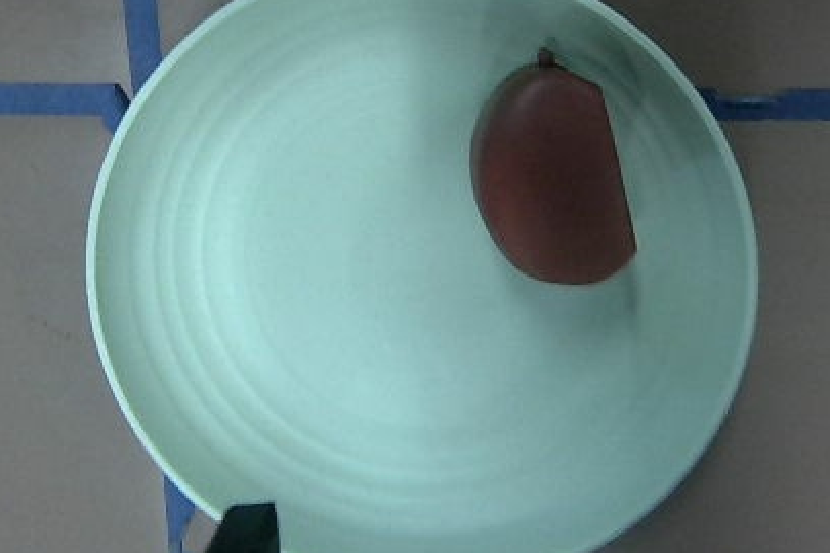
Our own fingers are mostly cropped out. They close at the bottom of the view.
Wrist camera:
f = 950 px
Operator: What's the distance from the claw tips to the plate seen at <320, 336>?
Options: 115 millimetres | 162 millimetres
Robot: 162 millimetres
